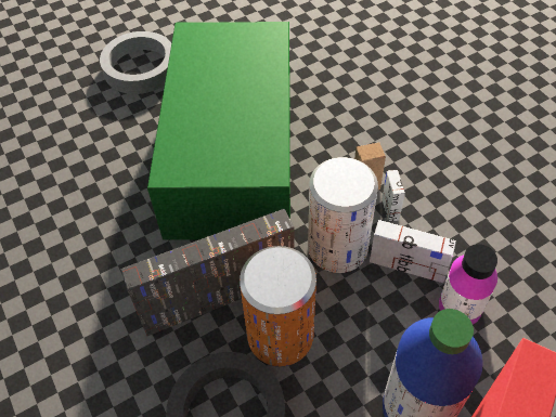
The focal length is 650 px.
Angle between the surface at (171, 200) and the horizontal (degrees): 90
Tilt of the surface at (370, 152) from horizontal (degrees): 0
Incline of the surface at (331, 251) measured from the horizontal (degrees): 90
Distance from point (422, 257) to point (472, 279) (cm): 7
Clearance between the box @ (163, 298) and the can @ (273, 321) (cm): 2
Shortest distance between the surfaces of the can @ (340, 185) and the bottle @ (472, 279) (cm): 9
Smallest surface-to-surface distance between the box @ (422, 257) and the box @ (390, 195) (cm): 4
